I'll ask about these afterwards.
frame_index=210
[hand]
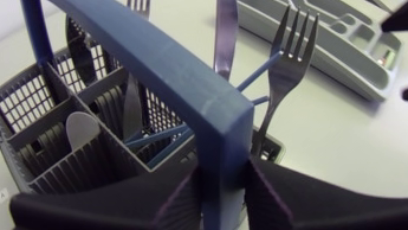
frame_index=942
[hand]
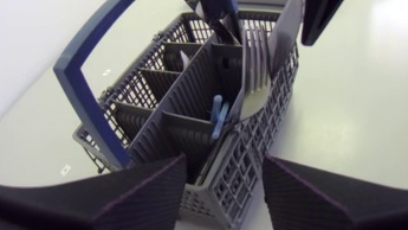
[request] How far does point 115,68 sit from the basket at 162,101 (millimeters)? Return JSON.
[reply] {"answer_mm": 348}
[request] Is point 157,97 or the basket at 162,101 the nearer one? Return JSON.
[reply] {"answer": "basket at 162,101"}
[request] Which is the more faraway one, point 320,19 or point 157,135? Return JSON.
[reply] {"answer": "point 157,135"}
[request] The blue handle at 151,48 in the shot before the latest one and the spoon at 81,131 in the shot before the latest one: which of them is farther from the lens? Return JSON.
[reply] {"answer": "spoon"}
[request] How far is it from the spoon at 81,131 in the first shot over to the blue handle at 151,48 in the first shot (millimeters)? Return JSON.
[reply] {"answer_mm": 148}
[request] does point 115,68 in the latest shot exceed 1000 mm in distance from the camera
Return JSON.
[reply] {"answer": false}
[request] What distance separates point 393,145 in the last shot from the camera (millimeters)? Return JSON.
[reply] {"answer_mm": 254}
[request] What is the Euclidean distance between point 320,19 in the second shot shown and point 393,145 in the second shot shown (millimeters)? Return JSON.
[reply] {"answer_mm": 231}
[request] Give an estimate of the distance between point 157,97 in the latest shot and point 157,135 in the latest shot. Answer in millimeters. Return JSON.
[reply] {"answer_mm": 93}
